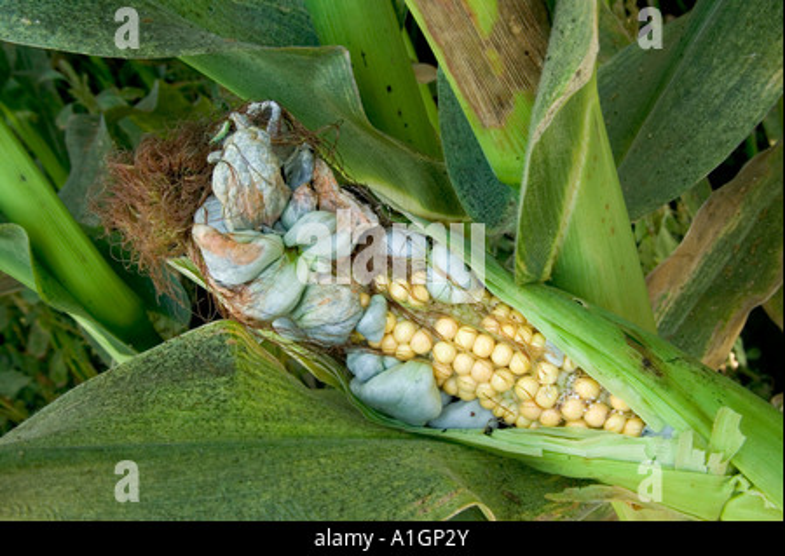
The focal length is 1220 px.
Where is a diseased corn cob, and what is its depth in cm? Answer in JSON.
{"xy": [381, 316], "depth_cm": 47.6}
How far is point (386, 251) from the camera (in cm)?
47.7
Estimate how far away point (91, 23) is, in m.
0.47
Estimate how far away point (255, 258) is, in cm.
44.5
